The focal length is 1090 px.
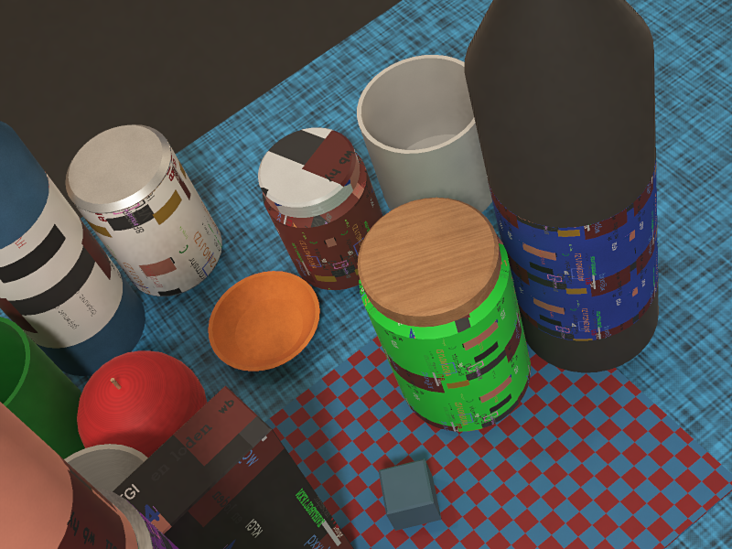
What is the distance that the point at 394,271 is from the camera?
57.9cm

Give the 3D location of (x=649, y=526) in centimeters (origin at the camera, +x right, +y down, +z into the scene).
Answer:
(16.0, 14.2, 61.5)

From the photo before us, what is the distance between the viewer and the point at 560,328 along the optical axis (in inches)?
25.09

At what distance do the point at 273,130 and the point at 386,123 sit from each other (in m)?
0.119

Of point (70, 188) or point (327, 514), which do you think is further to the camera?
point (70, 188)

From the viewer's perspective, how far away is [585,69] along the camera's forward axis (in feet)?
1.560

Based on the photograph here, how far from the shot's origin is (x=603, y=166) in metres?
0.514

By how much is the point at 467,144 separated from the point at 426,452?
19.9cm

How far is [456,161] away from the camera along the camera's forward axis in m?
0.711

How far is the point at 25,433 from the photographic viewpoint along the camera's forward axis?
30.5 cm

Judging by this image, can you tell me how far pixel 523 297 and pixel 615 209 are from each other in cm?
10.8

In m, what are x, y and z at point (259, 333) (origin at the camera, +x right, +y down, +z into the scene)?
(-0.073, 0.040, 0.746)

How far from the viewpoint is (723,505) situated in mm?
614

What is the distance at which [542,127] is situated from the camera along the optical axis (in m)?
0.490

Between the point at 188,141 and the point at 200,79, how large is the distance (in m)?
0.136

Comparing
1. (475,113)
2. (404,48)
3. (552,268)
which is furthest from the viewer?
(404,48)

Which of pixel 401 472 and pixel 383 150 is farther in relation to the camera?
pixel 383 150
